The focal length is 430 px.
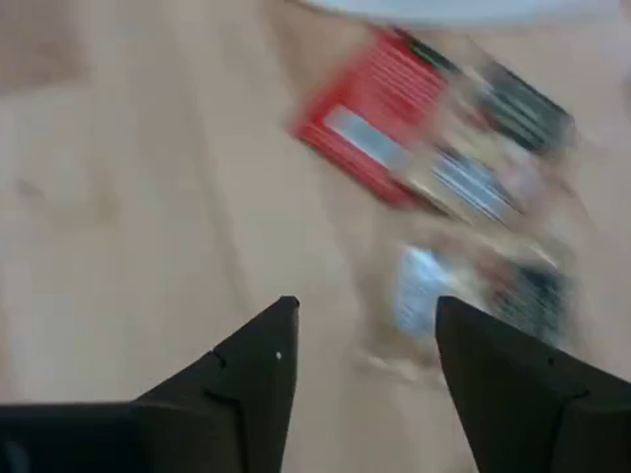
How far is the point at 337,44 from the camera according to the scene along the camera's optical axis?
0.207 m

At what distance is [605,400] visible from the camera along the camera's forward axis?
0.185 feet

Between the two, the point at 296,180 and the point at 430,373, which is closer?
the point at 430,373

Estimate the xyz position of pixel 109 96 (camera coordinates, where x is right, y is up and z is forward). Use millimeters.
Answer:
(-96, 66, 201)

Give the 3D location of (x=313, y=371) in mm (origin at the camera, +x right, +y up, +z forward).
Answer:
(-1, -53, 166)

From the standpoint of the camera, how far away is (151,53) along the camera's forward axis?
0.208 m

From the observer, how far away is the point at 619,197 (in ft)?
0.603

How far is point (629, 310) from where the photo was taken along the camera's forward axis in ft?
0.558

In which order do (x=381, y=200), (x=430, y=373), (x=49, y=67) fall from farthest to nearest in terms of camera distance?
1. (x=49, y=67)
2. (x=381, y=200)
3. (x=430, y=373)

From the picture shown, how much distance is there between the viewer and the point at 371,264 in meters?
0.177

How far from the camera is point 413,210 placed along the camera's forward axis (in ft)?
0.602

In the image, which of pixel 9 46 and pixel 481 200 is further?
pixel 9 46

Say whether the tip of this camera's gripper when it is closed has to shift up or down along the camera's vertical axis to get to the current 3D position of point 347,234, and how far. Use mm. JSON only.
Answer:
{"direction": "up", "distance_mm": 20}

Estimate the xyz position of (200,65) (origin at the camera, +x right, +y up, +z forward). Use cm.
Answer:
(-5.5, 8.2, 20.6)

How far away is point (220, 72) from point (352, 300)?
12.4 cm

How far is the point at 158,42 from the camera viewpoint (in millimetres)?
209

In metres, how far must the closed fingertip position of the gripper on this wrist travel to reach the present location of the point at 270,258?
0.078

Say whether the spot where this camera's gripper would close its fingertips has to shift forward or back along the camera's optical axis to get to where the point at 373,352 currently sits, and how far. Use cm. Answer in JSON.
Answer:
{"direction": "forward", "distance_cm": 5.9}

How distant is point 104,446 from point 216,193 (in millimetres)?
157

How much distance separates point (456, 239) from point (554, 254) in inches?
1.64

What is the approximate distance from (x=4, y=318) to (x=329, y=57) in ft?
0.595

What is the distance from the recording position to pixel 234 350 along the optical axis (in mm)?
75

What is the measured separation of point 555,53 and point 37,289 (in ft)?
0.851

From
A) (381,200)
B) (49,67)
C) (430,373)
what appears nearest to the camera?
(430,373)

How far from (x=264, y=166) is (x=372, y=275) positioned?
6.8 cm

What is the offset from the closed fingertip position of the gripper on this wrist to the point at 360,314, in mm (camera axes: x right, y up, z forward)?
(5, -13, 63)

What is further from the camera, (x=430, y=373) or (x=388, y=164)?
(x=388, y=164)
